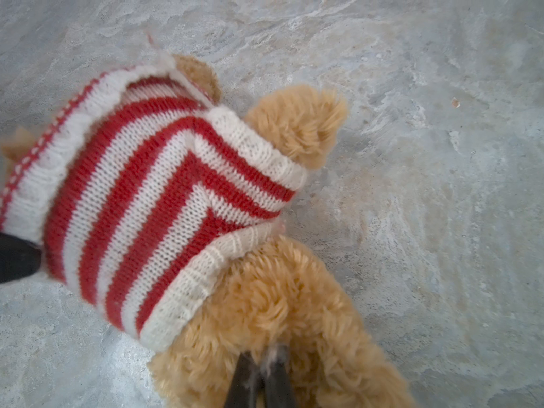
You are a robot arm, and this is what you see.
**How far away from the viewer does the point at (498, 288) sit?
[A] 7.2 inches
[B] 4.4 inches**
A

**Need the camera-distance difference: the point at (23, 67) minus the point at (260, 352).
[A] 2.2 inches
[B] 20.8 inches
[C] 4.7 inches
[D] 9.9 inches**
D

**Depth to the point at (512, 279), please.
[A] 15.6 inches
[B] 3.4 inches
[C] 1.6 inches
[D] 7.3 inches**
D

